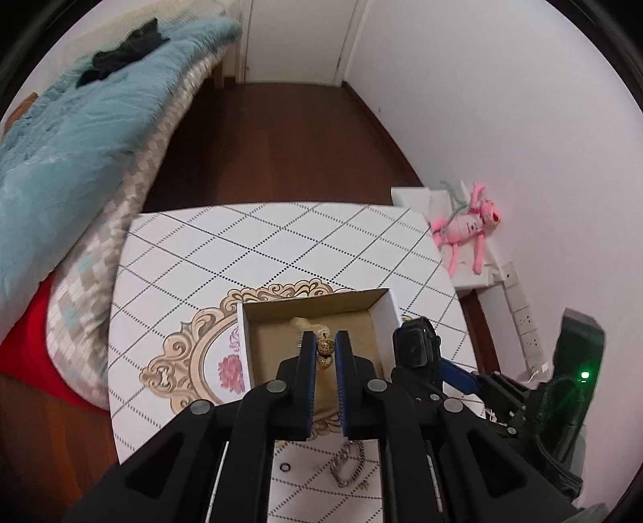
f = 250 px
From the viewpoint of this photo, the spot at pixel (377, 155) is 1.32 meters away.
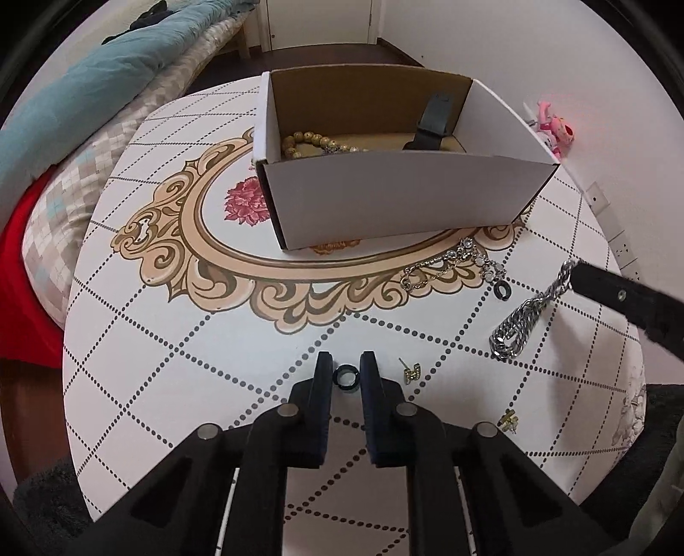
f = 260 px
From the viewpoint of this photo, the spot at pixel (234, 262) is 0.16 meters away.
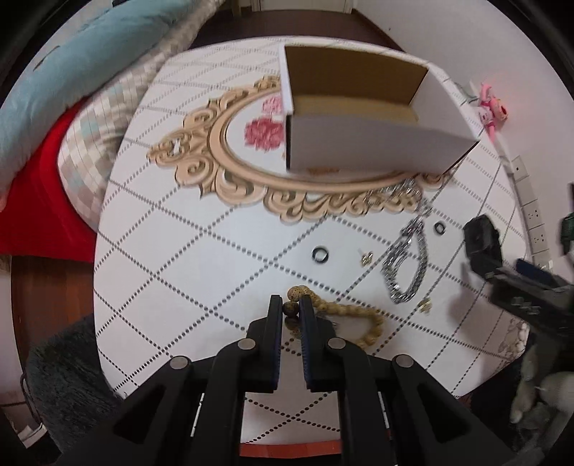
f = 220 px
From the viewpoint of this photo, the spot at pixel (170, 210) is 0.19 meters away.
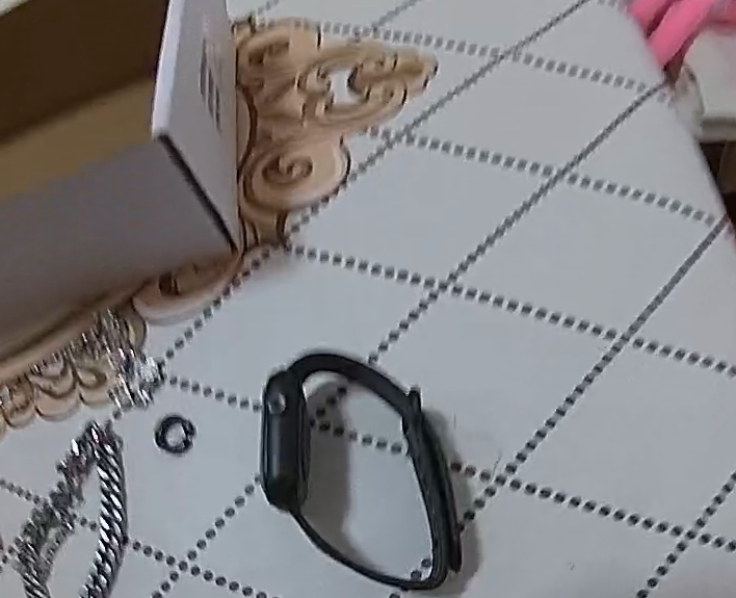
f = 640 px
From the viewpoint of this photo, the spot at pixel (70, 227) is 0.20 meters away.
